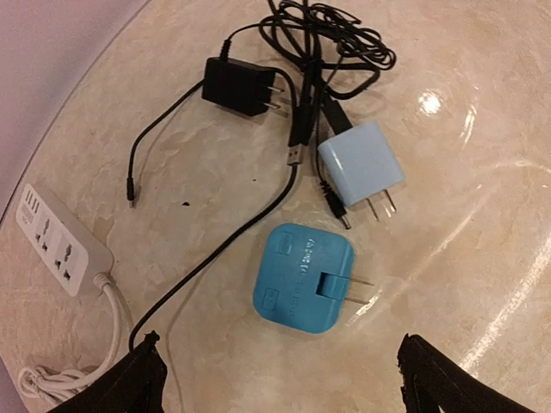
Question: Is the blue cube socket too far for the gripper's fingertips, given they can travel 4 cm at most?
a: Yes
b: No
Answer: a

Question: The white plug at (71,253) moves left: farther from gripper?
a: Yes
b: No
Answer: a

